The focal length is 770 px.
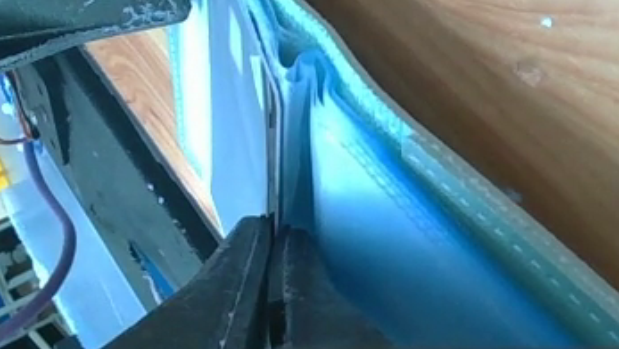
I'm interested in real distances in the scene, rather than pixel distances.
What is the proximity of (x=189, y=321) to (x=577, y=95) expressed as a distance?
57 mm

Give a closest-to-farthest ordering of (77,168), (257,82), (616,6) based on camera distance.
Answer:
(616,6)
(257,82)
(77,168)

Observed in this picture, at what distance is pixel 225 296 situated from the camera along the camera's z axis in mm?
103

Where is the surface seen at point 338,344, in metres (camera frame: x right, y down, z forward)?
(0.003, 0.019, 0.087)

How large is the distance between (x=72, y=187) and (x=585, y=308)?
1.235 feet

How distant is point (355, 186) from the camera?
12.5 centimetres

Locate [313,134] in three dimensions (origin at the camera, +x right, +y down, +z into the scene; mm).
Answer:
(1, -7, 130)

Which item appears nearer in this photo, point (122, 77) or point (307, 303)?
point (307, 303)

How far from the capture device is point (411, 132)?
0.115m

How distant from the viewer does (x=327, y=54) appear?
0.417 feet

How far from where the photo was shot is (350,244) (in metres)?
0.128

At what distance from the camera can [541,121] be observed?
106 mm

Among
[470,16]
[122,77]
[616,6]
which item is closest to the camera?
[616,6]

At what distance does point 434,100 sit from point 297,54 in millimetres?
26

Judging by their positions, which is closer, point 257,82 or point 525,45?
point 525,45

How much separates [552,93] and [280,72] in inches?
1.98

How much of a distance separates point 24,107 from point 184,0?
27.4 cm

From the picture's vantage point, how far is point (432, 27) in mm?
118

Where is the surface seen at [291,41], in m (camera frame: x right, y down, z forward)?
(-0.003, -0.023, 0.134)

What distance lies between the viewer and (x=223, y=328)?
92 mm

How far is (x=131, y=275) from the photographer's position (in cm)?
39.8

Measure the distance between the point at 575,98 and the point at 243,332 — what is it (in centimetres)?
5.2

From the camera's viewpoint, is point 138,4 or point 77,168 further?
point 77,168
